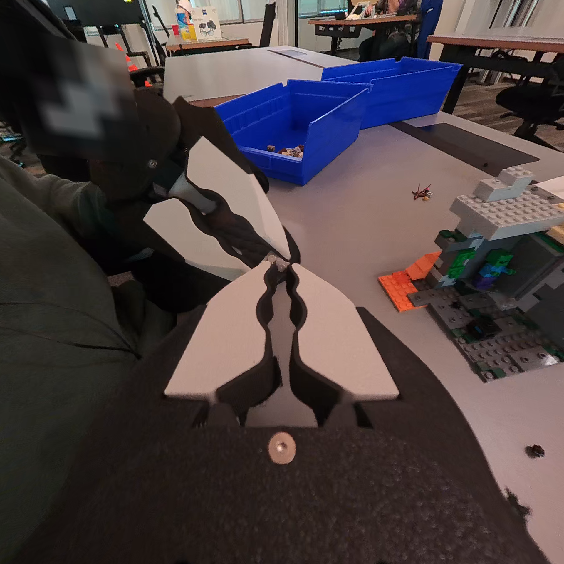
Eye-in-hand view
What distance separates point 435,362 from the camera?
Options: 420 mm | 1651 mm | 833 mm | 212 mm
212 mm
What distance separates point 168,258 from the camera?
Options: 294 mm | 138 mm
294 mm
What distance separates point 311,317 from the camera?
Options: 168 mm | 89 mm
89 mm
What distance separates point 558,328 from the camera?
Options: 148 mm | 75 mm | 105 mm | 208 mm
208 mm
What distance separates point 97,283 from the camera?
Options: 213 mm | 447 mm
213 mm
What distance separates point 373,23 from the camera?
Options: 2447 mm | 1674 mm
2447 mm
